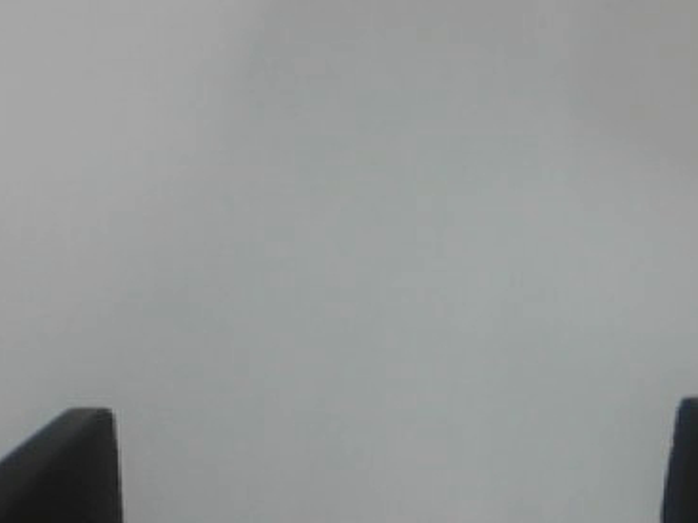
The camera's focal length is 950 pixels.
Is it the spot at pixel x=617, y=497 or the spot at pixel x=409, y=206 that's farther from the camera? spot at pixel x=409, y=206
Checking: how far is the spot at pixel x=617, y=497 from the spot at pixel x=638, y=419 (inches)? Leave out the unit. 1.2
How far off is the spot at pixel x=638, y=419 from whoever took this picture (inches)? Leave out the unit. 13.5
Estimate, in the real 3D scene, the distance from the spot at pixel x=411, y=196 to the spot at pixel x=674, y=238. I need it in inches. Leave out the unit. 4.2
